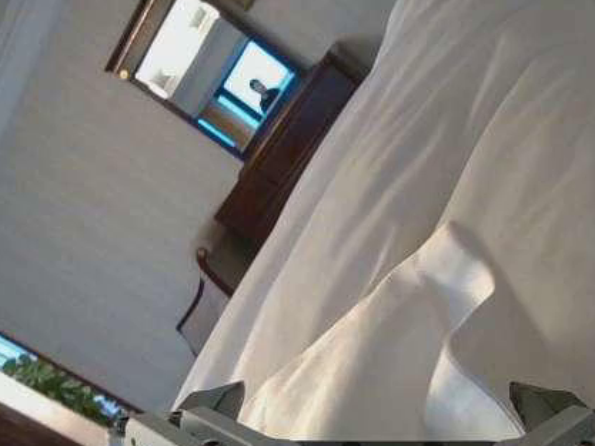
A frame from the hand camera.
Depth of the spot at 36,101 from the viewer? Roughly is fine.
about 144 in
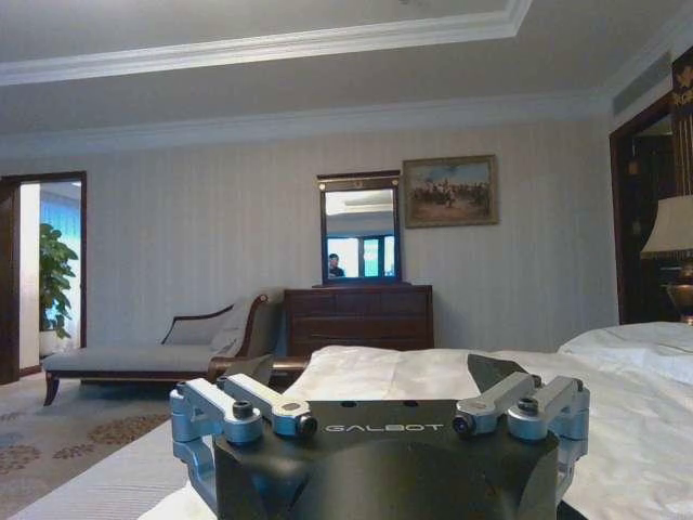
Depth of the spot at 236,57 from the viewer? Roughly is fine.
about 115 in
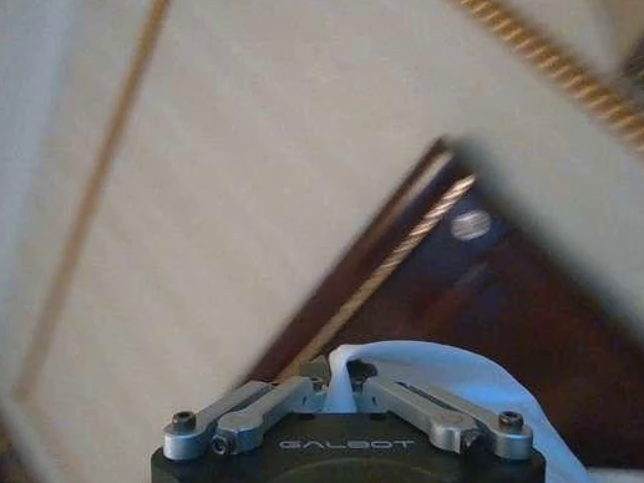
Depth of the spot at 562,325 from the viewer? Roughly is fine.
about 36 in
